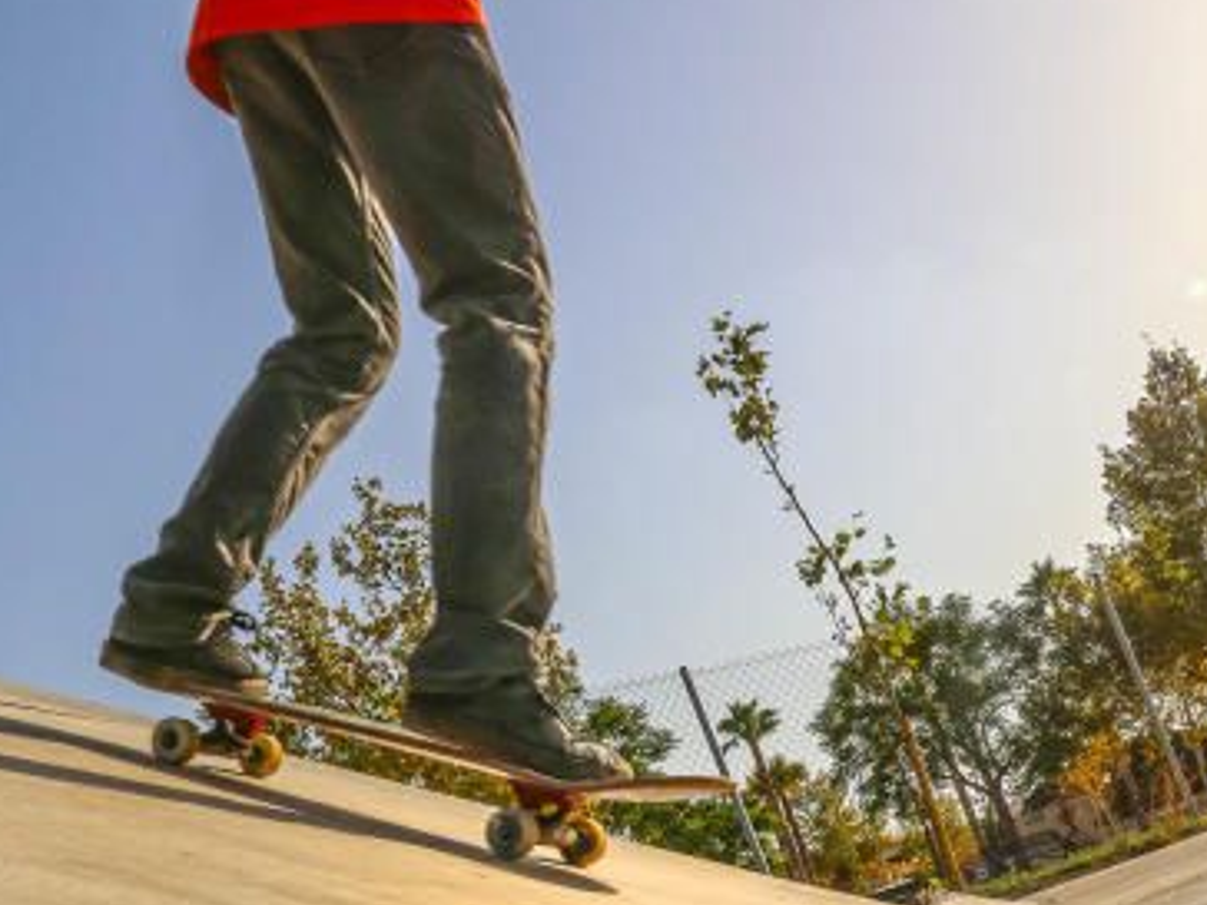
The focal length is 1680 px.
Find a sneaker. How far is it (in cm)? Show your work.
Pixel: (512, 730)
Edges: (409, 697), (631, 767)
Size in the image = sqrt((631 - 409)**2 + (767 - 697)**2) = 233 px
Physical size ~ 27.0 cm
Depth = focal length * physical size / size in the image = 1680 * 27.0 / 233 = 194.7 cm
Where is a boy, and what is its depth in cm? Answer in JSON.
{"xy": [402, 94], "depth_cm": 193.4}
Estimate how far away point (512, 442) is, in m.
1.920
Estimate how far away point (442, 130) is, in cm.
192.9
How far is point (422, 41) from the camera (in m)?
1.940
